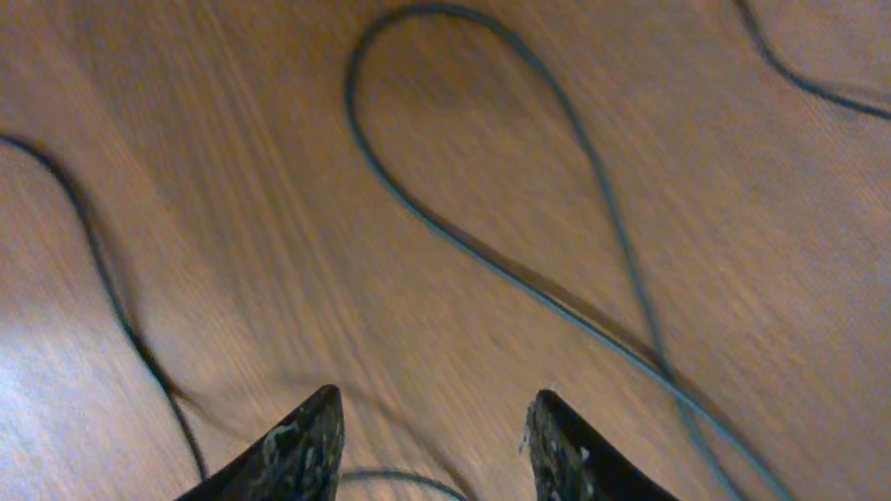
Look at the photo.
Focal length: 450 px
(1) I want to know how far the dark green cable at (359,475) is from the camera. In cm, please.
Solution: About 20 centimetres from the camera.
